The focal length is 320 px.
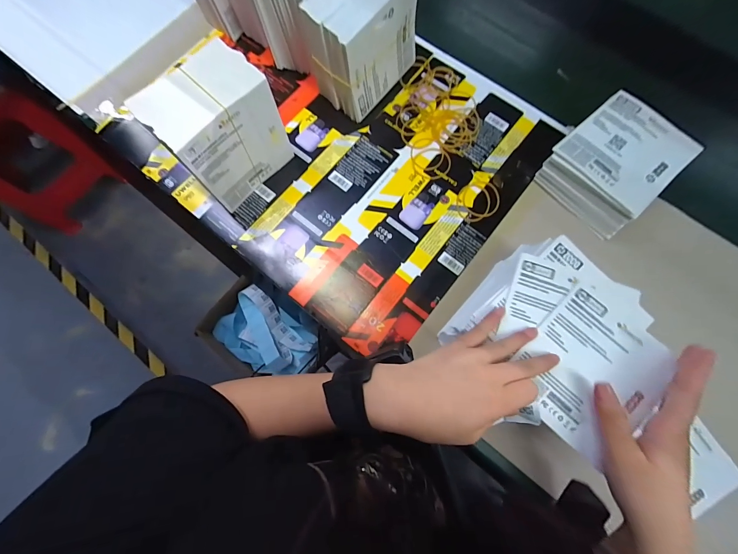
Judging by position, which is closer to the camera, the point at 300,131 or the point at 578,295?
the point at 578,295

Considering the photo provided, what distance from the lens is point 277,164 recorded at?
1.333ft

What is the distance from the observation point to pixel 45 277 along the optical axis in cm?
141.1

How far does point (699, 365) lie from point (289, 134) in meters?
0.479

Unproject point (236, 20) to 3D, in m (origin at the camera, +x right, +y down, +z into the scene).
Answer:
(-0.187, -0.362, 0.450)

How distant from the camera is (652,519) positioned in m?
0.217

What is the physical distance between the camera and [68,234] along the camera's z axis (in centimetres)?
119.9

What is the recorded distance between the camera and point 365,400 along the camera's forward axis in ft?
0.765

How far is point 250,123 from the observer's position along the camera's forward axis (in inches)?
12.91

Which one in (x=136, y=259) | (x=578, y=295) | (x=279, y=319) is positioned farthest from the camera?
(x=136, y=259)

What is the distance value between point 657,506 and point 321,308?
1.048 ft

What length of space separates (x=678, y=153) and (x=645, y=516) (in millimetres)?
370

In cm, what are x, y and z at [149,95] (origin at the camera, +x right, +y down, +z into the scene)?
(-20.8, -17.2, 30.2)

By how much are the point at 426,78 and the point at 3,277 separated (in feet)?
6.266

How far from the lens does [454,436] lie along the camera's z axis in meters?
0.225

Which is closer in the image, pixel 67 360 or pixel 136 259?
pixel 136 259

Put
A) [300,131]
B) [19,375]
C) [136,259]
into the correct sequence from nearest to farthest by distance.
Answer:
[300,131] < [136,259] < [19,375]

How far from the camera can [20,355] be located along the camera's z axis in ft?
4.470

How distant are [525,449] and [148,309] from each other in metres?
1.270

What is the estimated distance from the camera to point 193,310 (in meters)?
1.128

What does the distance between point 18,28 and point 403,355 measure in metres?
0.743

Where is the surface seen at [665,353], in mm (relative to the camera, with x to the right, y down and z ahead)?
(249, 64, 267)

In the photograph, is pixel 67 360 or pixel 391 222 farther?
pixel 67 360
